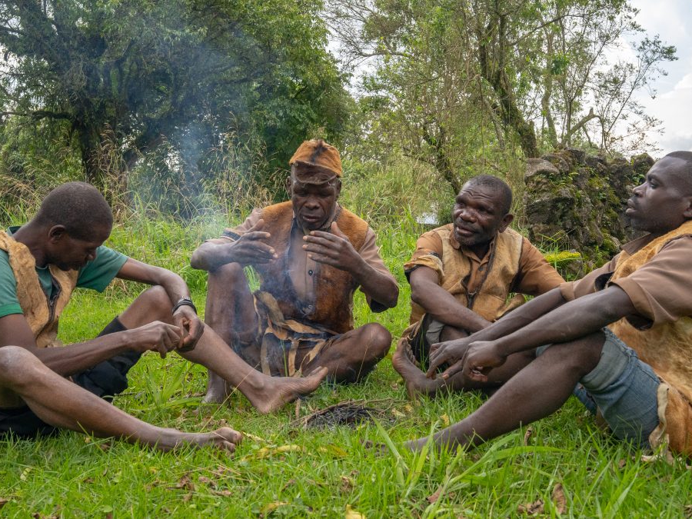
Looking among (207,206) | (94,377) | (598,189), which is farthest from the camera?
(207,206)

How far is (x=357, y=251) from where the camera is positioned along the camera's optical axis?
14.1 ft

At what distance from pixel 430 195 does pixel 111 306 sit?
21.1ft

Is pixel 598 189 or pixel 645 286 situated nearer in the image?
pixel 645 286

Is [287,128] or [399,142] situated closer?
[399,142]

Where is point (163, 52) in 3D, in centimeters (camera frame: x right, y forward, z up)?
(-528, 1996, 598)

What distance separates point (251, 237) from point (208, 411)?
1062 millimetres

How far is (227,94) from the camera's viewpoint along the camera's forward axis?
21.6 meters

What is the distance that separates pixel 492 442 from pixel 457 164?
33.3 feet

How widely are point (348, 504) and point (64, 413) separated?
1.48 metres

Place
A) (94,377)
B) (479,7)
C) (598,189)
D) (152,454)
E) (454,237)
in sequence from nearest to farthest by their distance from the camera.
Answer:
1. (152,454)
2. (94,377)
3. (454,237)
4. (598,189)
5. (479,7)

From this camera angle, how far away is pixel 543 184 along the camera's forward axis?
6794 millimetres

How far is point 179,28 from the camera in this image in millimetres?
20169

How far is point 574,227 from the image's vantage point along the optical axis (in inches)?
267

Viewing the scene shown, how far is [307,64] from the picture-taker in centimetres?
2240

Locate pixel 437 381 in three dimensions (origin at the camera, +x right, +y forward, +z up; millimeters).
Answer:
(539, 4050, -722)

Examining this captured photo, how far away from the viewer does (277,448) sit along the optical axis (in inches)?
125

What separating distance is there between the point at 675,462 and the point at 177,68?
66.4 feet

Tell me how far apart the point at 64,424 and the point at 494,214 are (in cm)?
272

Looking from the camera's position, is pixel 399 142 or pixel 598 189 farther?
pixel 399 142

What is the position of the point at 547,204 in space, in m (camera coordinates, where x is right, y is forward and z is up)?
(2.00, 6.76, 0.55)

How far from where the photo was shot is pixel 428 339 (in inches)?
173

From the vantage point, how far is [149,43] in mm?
19604
